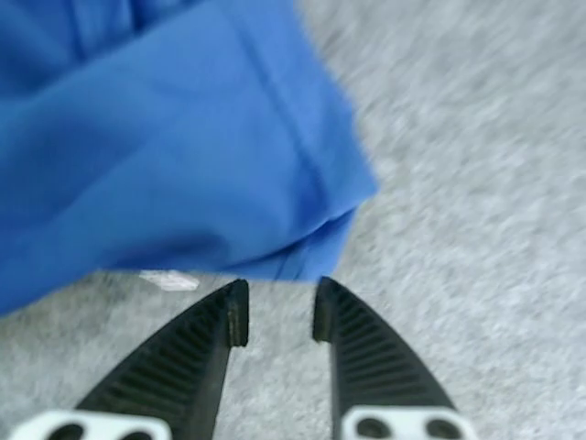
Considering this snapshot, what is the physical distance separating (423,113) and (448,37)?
0.024 meters

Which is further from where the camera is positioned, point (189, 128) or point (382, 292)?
point (382, 292)

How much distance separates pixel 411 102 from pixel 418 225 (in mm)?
43

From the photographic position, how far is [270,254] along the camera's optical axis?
147mm

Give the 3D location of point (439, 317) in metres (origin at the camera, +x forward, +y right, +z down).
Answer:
(0.157, 0.058, 0.039)

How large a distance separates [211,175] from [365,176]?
0.052 m

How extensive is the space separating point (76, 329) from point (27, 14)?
0.109 m

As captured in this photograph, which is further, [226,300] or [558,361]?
[558,361]

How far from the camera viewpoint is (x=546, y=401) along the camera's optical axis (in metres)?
0.166

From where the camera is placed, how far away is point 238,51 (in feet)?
0.426

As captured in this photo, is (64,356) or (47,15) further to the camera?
(64,356)

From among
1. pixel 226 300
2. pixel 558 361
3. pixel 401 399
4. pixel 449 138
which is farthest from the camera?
pixel 558 361

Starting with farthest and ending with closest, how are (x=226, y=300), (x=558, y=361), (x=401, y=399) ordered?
(x=558, y=361)
(x=226, y=300)
(x=401, y=399)

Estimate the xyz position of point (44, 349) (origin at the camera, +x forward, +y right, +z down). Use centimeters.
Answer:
(15.9, -9.2, 5.1)

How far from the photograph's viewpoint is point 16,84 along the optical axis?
0.431ft

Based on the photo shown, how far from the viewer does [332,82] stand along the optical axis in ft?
0.441

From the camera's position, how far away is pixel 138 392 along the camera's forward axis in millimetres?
84

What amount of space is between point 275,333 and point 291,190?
0.056 m

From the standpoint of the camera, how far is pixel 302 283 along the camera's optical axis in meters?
0.153

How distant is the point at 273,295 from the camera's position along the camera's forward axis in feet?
0.504

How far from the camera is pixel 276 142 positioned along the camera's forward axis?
0.449 ft

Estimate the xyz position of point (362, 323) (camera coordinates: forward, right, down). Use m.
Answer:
(0.105, 0.019, 0.027)
